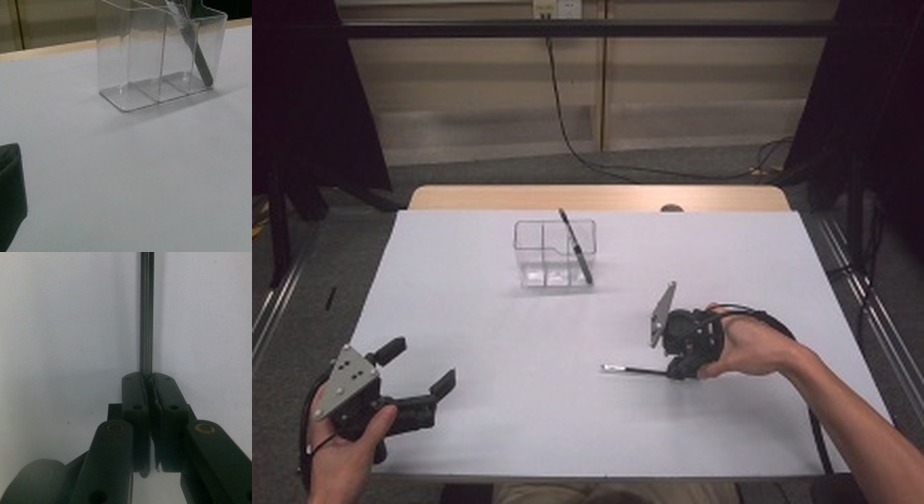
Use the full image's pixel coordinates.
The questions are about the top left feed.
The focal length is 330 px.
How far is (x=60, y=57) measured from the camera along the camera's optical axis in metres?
0.451

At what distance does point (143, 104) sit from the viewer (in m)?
0.333

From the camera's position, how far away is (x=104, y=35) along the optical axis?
12.44 inches

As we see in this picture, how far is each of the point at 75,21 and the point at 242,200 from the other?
1.526 metres

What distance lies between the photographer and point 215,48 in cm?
34.9

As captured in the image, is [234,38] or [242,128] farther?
[234,38]

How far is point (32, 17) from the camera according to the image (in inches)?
58.70

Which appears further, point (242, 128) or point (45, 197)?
point (242, 128)

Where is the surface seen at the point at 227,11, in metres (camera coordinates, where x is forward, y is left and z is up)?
(1.528, -0.480, 0.542)

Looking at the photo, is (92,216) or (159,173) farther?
(159,173)

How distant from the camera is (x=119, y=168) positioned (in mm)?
255

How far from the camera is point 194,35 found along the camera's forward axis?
0.324 m

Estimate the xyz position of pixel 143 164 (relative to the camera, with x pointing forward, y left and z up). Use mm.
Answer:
(260, -14, -31)

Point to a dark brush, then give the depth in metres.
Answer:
(185, 26), 0.312 metres

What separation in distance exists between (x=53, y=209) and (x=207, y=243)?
0.336 ft

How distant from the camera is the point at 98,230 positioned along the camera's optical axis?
0.669 ft

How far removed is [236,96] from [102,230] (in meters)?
0.235

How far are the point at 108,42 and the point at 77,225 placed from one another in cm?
17.8

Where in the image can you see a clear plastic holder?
(146, 51)
